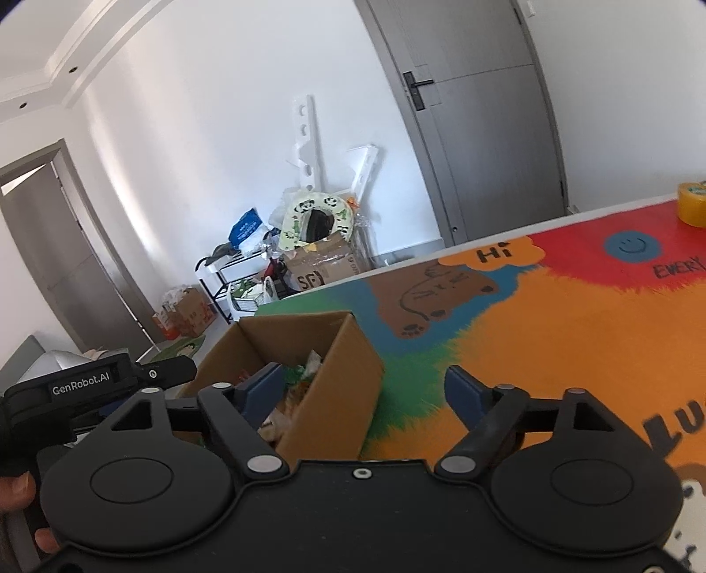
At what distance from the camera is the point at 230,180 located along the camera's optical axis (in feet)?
6.23

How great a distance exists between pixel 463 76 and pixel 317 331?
5.701ft

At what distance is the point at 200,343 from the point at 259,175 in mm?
1273

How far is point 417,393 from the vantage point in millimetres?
311

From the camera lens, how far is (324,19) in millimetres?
1324

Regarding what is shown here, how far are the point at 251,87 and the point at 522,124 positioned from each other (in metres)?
1.56

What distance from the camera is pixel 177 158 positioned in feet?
6.01

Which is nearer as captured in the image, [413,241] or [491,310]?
[491,310]

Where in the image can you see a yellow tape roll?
[692,202]

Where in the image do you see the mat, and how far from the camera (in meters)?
(551, 335), 0.299 meters

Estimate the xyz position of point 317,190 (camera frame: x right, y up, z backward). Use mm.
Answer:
(-254, 556, -1763)

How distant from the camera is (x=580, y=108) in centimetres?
111.6

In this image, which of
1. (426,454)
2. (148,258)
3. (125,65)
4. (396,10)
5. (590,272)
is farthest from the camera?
(148,258)

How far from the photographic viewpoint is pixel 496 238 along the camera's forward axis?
501mm

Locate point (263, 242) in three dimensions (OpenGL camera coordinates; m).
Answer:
(-0.584, 0.279, -1.853)

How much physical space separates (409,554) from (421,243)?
2.04 metres

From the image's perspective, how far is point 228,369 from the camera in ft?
1.07

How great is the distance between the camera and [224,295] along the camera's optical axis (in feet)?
7.36

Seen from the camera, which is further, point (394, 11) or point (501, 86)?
point (501, 86)
